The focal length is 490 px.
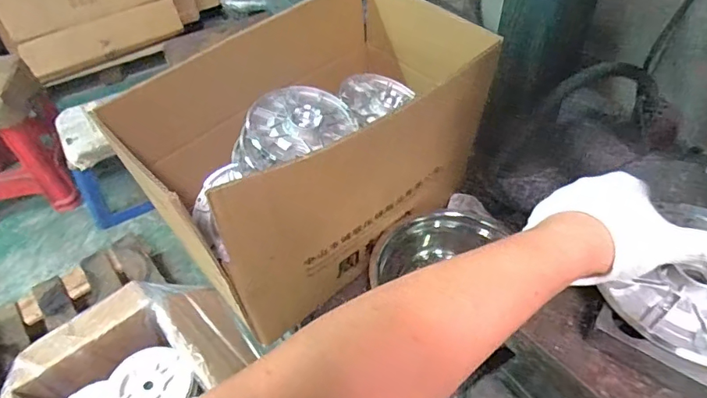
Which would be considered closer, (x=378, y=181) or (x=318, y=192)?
(x=318, y=192)

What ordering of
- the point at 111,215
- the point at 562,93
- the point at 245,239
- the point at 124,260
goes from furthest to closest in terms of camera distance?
1. the point at 111,215
2. the point at 124,260
3. the point at 562,93
4. the point at 245,239

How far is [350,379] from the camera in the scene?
0.898 ft

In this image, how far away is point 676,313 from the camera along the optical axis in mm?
352

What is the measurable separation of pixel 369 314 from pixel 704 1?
115.1cm

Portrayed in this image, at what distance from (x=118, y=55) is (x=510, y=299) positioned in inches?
89.04

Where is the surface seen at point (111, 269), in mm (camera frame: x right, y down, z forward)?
(-727, 212, 1460)

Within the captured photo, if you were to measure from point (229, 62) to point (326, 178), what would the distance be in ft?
0.960

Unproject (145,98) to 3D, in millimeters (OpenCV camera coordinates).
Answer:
(-282, -136, 653)

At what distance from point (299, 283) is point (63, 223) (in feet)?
4.510

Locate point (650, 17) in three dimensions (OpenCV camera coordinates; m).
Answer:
(0.632, -0.387, 1.067)

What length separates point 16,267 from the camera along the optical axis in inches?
64.52

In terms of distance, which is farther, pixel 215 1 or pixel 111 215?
pixel 215 1

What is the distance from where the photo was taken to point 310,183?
56.4cm

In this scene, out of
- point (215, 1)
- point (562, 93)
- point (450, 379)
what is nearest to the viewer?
point (450, 379)

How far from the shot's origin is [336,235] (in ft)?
2.197

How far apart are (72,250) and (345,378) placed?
171.2 cm

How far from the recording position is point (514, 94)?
81.3 centimetres

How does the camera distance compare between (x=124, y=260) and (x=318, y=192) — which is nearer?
(x=318, y=192)

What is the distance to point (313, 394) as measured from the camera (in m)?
0.268

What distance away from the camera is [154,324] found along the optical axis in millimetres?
890

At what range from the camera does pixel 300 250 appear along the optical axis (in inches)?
24.99

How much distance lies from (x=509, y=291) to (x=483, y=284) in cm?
1.6
